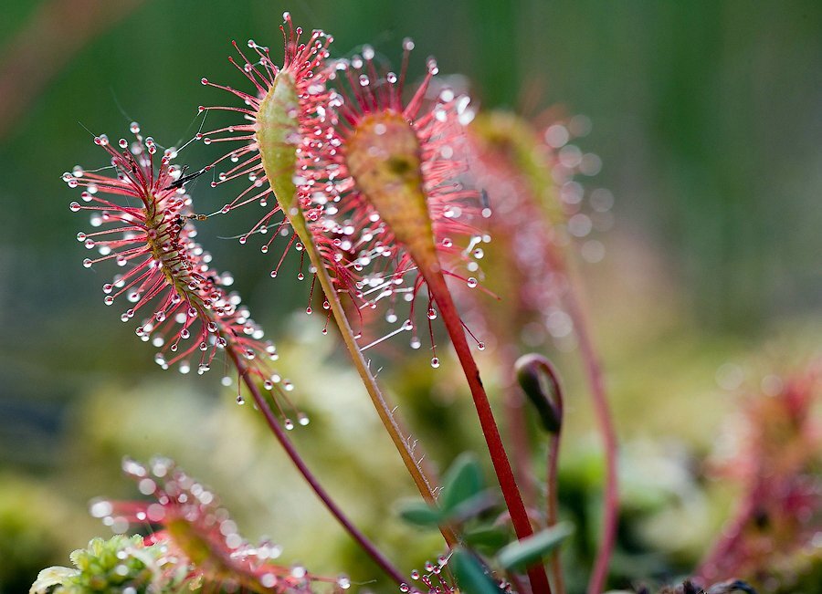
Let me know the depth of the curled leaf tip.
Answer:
Around 91mm
